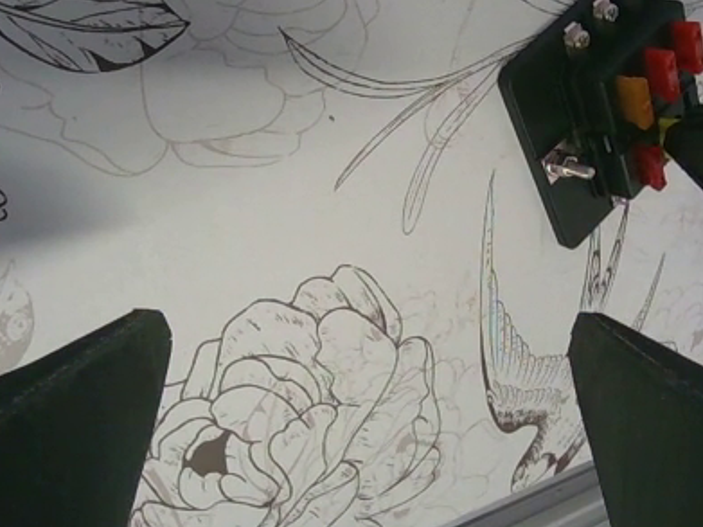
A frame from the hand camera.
Operator: How far away does the point at (114, 436) sit from the point where this was shot, in inches?
Robot: 4.9 inches
Operator: What's the distance to the point at (9, 389) from the camera position, in inches?
Robot: 4.0 inches
Operator: Is it the point at (29, 173) or the point at (290, 216) that's farther from the camera?
Robot: the point at (290, 216)
Operator: please estimate depth for the point at (358, 351)
Use inches.
Robot: 9.3 inches
